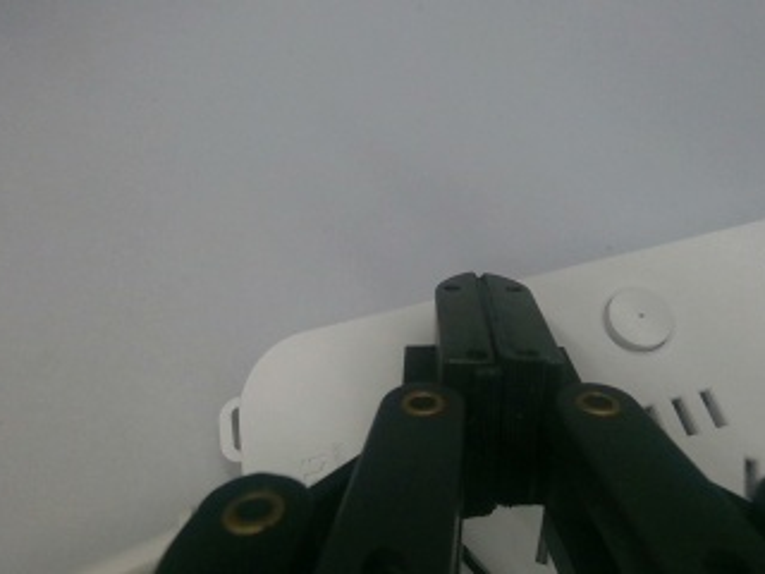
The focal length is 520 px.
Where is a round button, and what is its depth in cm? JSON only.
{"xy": [637, 316], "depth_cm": 11.8}
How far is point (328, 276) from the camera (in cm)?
16.2
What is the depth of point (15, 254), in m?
0.167
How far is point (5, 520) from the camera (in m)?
0.130
